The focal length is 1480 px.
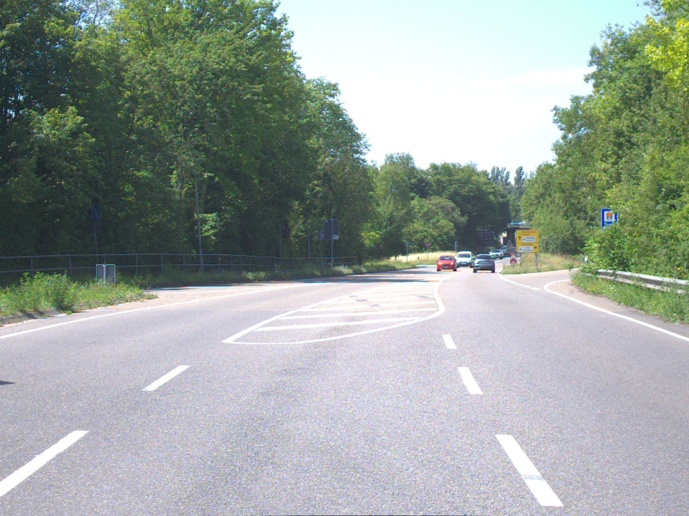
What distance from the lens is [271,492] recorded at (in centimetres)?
875

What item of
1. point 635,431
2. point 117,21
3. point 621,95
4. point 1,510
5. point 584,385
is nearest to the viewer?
point 1,510

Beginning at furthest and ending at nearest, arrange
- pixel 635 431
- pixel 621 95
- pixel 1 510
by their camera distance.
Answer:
pixel 621 95, pixel 635 431, pixel 1 510

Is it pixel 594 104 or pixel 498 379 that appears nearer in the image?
pixel 498 379

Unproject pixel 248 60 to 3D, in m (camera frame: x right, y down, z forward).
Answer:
(-4.42, -9.05, 68.13)

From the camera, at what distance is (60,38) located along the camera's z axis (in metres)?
59.2

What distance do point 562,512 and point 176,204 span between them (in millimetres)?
60138

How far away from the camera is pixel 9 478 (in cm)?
905

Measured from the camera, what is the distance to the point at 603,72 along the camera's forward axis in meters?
64.8

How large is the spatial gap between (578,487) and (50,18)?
173ft

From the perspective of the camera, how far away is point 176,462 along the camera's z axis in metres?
9.63

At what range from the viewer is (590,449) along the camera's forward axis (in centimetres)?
1054

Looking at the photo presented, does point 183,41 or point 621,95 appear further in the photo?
point 183,41

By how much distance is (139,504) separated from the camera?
825 cm

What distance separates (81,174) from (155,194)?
6.27m

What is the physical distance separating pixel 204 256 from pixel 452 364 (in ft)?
182

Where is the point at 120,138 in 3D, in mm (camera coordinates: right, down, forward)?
(-9319, -4930, 61390)

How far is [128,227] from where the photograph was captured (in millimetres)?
62762

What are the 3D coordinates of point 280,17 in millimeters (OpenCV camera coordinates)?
(-3226, -12030, 74288)

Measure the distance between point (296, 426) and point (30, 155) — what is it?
4743 centimetres

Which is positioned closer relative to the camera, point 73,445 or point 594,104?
point 73,445

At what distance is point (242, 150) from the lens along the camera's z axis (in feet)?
240

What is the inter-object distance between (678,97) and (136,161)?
1026 inches
